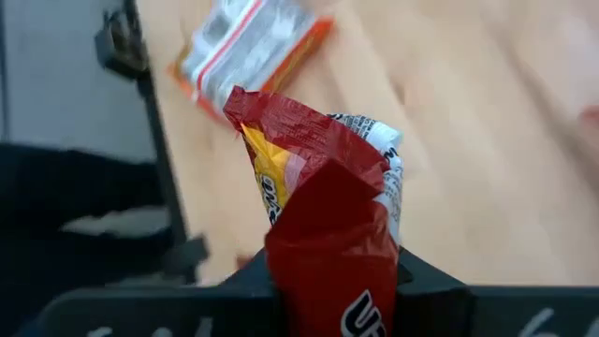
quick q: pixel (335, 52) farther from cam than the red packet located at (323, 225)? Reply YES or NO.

YES

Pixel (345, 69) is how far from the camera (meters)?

~0.285m

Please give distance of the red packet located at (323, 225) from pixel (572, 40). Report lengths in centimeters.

~28.7cm

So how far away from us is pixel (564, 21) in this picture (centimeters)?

~23.0cm

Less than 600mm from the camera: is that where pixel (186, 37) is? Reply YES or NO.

YES

